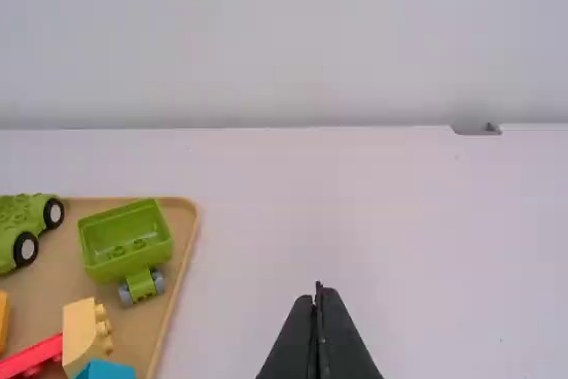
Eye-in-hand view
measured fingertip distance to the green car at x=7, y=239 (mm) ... 348
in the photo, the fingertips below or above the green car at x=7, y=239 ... below
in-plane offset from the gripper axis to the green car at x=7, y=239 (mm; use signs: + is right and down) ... (-256, 126)
